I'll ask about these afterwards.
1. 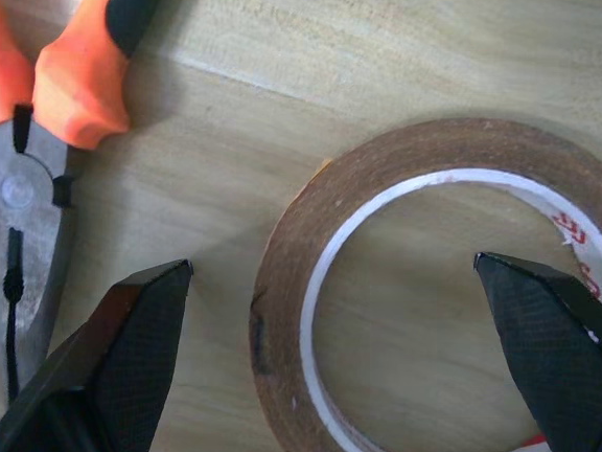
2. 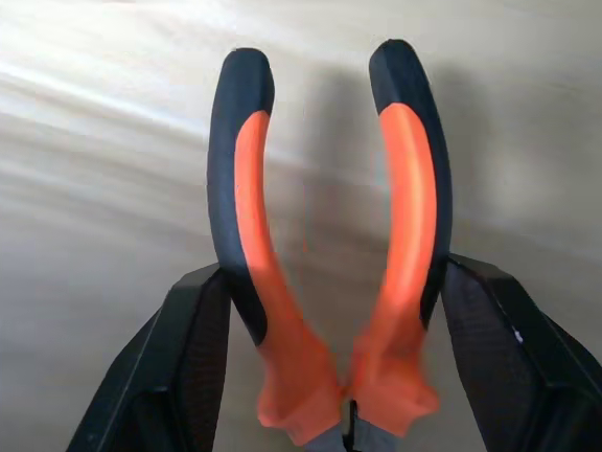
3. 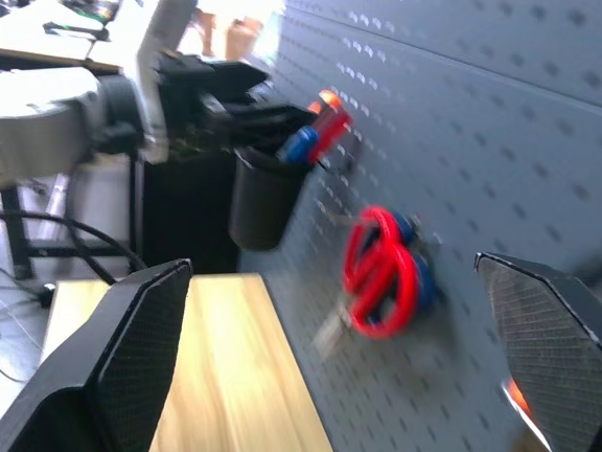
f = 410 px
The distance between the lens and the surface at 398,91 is 0.316 m.
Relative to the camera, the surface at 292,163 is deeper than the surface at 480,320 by 0.122 m.
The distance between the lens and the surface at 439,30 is 0.274 m.
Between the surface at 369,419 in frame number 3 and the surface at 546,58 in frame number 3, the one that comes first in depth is the surface at 546,58 in frame number 3.
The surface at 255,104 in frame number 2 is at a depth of 0.088 m.
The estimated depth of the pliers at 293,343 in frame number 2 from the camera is 0.086 m.
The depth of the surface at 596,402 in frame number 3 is 0.065 m.
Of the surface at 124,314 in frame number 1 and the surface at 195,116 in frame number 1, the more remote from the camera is the surface at 195,116 in frame number 1.
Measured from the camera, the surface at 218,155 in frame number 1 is 0.105 m away.
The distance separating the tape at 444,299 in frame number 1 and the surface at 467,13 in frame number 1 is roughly 0.074 m.
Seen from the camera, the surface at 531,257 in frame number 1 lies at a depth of 0.107 m.
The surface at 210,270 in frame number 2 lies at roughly 0.087 m from the camera.
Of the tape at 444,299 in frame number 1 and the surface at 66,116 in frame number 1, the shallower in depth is the surface at 66,116 in frame number 1.
